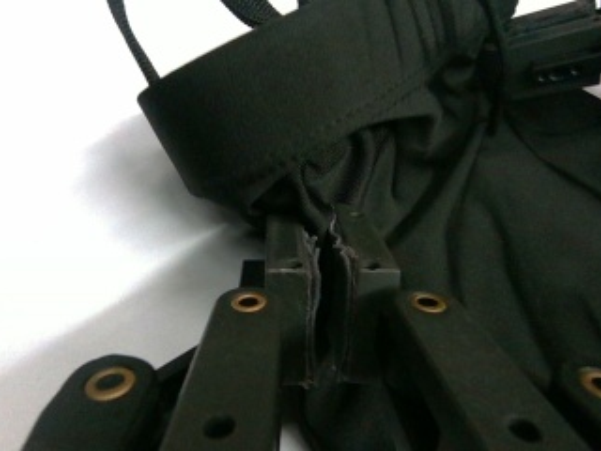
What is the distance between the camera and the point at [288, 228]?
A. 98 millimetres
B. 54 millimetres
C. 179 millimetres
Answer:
A
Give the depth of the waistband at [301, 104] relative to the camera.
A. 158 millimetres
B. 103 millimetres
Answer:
B
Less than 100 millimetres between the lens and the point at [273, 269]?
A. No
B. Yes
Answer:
B
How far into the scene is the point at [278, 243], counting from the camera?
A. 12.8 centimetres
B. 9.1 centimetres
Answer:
B
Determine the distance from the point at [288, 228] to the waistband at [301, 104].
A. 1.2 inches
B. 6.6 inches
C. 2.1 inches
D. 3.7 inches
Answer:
A
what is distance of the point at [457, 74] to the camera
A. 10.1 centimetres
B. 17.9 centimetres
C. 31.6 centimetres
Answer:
B
